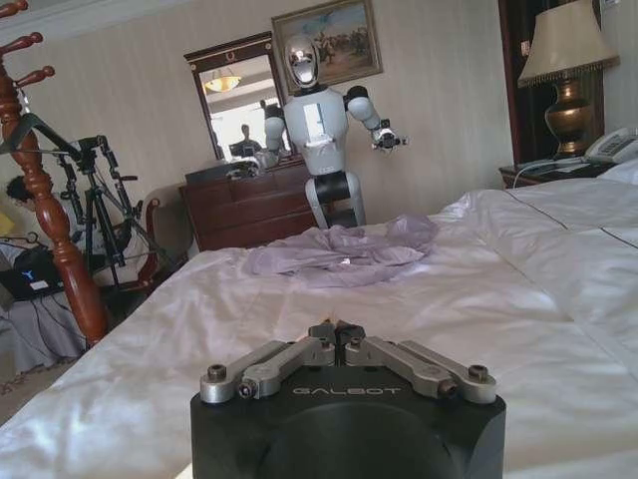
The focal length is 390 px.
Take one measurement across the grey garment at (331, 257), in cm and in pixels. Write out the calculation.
Physical size ≈ 61.5 cm
Edge pixels: (245, 270), (432, 243)
Size in pixels = √((432 − 245)² + (270 − 243)²) = 189 px
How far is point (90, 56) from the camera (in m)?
3.344
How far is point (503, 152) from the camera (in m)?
3.317
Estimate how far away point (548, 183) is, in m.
1.339
